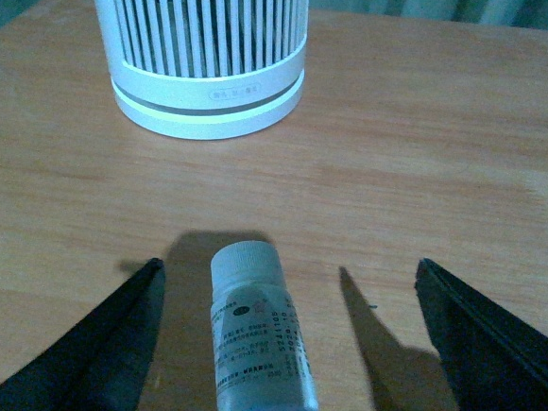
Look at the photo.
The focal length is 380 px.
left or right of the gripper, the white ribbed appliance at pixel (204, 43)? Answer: left
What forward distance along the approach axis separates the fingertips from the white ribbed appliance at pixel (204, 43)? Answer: 5 inches
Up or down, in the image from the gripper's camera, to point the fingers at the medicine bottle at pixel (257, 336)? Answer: down
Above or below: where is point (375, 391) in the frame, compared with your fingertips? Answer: below
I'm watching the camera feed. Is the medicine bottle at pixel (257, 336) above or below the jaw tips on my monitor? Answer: below
